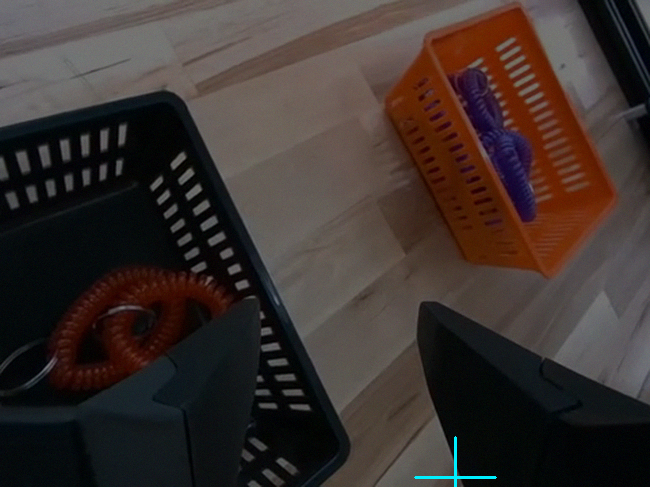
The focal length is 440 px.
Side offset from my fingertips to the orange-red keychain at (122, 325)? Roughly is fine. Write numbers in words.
eight centimetres left

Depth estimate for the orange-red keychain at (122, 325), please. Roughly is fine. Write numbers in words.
eighteen centimetres

